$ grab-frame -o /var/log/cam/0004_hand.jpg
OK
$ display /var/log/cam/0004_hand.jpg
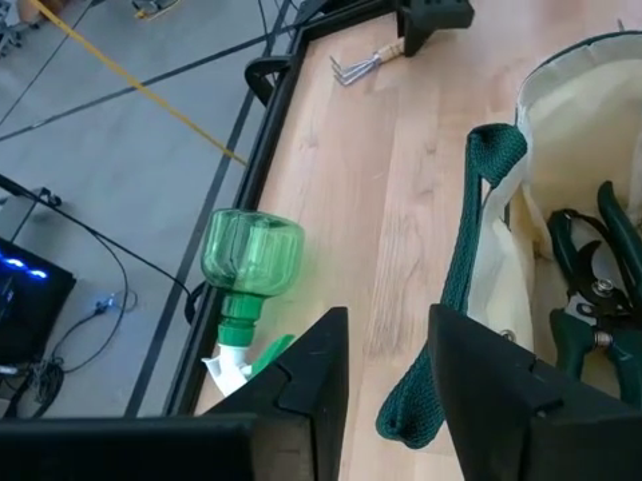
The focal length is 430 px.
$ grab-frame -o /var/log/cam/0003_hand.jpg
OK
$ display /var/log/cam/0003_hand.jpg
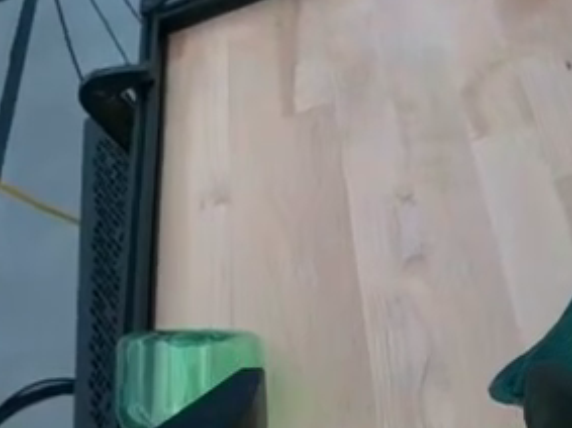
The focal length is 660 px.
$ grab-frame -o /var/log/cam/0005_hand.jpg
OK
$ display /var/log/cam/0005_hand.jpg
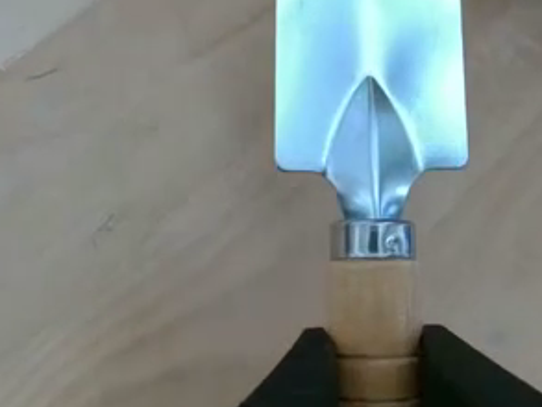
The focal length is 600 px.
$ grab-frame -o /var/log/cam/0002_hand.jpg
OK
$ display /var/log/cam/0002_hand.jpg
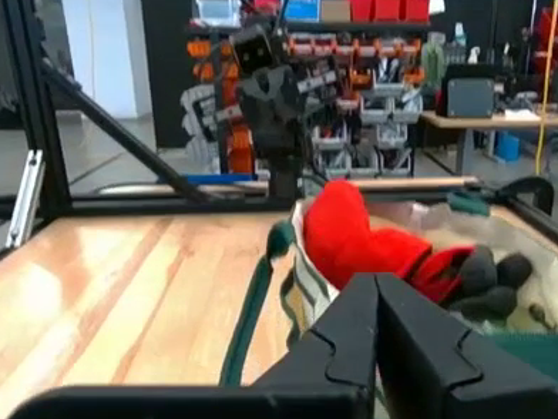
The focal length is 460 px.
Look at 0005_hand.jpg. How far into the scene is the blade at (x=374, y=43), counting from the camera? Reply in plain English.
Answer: I'd estimate 0.099 metres.
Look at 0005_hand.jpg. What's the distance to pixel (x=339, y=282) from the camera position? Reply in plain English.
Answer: Roughly 0.096 metres from the viewpoint.
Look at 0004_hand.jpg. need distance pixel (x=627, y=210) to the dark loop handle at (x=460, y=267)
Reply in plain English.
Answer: About 0.172 metres apart.
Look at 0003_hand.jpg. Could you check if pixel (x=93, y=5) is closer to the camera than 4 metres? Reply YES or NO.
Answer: YES
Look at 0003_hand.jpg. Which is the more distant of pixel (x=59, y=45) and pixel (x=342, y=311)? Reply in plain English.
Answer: The more distant is pixel (x=59, y=45).
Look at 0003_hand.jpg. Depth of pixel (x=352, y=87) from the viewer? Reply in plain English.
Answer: Roughly 0.537 metres from the viewpoint.
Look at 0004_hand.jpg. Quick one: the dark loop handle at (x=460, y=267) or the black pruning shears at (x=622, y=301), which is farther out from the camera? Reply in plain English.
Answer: The black pruning shears is more distant.
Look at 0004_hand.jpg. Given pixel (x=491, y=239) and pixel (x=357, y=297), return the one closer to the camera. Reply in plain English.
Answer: Pixel (x=491, y=239) is closer.
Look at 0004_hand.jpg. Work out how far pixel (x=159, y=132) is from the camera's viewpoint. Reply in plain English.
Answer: That's 2.758 metres.
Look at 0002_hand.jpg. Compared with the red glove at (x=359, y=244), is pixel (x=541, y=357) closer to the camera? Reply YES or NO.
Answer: YES
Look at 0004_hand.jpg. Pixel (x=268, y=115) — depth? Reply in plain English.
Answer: Somewhere near 0.556 metres.
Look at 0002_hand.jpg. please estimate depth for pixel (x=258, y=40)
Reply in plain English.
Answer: Maybe 0.568 metres.
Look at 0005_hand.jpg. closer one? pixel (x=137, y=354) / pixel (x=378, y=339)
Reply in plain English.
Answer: It looks like pixel (x=378, y=339) is nearer.
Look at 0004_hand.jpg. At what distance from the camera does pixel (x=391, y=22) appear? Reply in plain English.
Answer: Maybe 0.564 metres.
